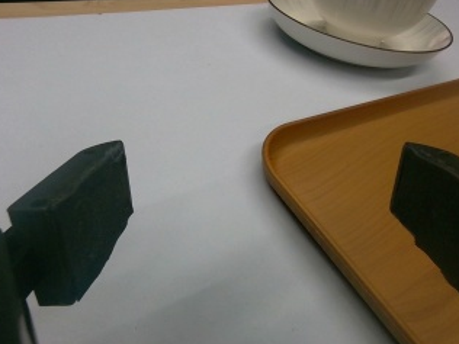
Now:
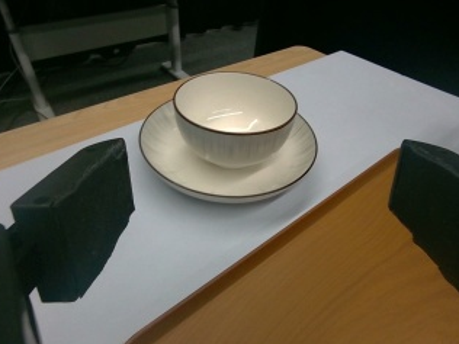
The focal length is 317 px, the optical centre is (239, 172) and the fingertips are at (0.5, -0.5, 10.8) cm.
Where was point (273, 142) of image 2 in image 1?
[421, 3]
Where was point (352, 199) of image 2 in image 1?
out of view
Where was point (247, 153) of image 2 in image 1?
[392, 10]
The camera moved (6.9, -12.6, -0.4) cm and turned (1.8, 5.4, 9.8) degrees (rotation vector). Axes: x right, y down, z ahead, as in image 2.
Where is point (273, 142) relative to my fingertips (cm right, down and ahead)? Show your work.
In image 1: (421, 3)
Lens distortion: small
Without the rotation = (421, 3) rotated by (-1.8, -5.4, -9.8) degrees = (353, -2)
Shift in y = -2 - 142 = -144 px
Pixels from centre = -2 - 172 = -174 px
Depth = (focal length * move down - pixels from centre * move ahead) / shift = (317 * (-12.6) - (-174) * (-0.4)) / (-144) = (-3994.2 - 69.6) / (-144) = -4063.8 / (-144) = 28.2 cm
Right of the camera = (x - centre x) * depth / focal length = (273 - 239) * 28.2 / 317 = 3.0 cm
Down from the camera = (y - centre y) * depth / focal length = (142 - 172) * 28.2 / 317 = -2.7 cm
From the fingertips = (right, down, depth) - fingertips = (3.0, -2.7, 28.2) - (0.5, -0.5, 10.8) = (2.5, -2.2, 17.4) cm
Would the fingertips close on that exact spot? no
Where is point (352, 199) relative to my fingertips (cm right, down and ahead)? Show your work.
In image 1: out of view, so can't triangulate
Estimated depth: about 30.8 cm
Right of the camera = (x - centre x) * depth / focal length = (352 - 239) * 30.8 / 317 = 11.0 cm
Down from the camera = (y - centre y) * depth / focal length = (199 - 172) * 30.8 / 317 = 2.6 cm
From the fingertips = (right, down, depth) - fingertips = (11.0, 2.6, 30.8) - (0.5, -0.5, 10.8) = (10.5, 3.1, 20.0) cm
Would the fingertips close on that exact spot? no
